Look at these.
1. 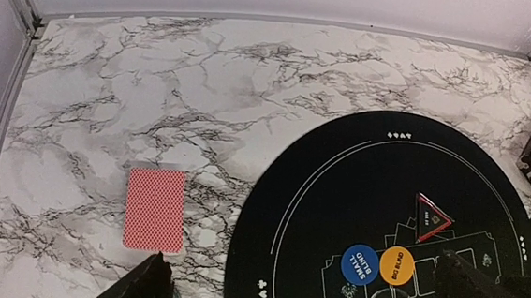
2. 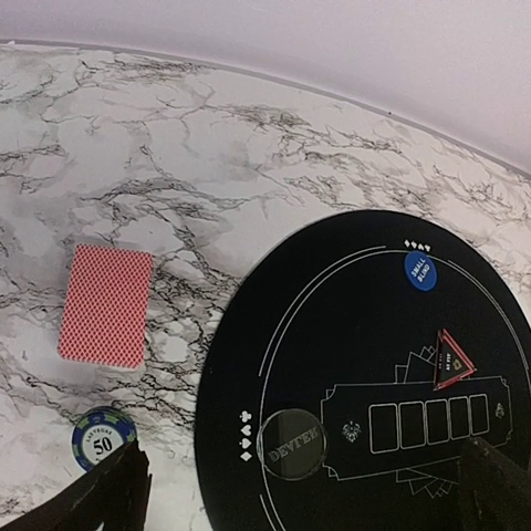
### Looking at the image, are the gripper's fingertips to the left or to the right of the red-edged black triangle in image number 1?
left

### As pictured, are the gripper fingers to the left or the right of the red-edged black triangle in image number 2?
left

